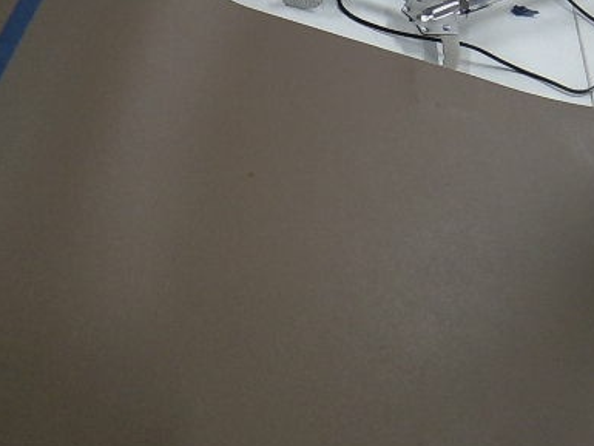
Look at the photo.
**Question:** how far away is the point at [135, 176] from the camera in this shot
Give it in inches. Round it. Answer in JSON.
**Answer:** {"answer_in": 12}

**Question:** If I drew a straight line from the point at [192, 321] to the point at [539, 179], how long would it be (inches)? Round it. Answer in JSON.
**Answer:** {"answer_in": 8}

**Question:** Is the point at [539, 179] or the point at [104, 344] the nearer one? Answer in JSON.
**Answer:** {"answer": "point at [104, 344]"}

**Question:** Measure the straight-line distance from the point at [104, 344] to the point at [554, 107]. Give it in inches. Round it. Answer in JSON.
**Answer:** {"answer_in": 12}

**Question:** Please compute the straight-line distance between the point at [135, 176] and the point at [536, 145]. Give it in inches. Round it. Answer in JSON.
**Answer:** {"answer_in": 9}

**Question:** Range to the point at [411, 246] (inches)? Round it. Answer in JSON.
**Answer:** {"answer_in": 13}

